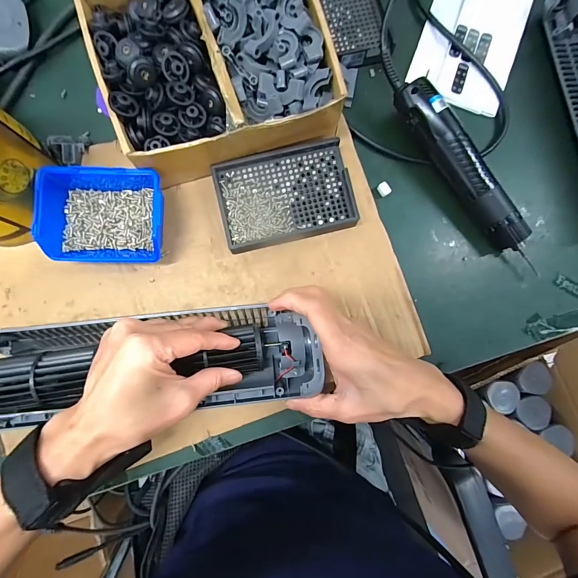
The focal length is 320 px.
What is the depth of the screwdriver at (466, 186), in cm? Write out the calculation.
Opposite edges: (407, 83), (534, 272)
Real size across the view ≈ 23.7 cm
Apparent size = √((534 − 407)² + (272 − 83)²) = 228 px
Depth = focal length × real size ÷ apparent size = 320 × 23.7 ÷ 228 = 33.3 cm
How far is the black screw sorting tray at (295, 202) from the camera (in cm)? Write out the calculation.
Opposite edges: (219, 210), (350, 180)
Real size across the view ≈ 14.0 cm
Apparent size = √((350 − 219)² + (210 − 180)²) = 134 px
Depth = focal length × real size ÷ apparent size = 320 × 14.0 ÷ 134 = 33.4 cm
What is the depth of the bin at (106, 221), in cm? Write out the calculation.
Opposite edges: (32, 216), (163, 216)
Real size across the view ≈ 12.7 cm
Apparent size = 163 − 32 = 131 px
Depth = focal length × real size ÷ apparent size = 320 × 12.7 ÷ 131 = 31.0 cm
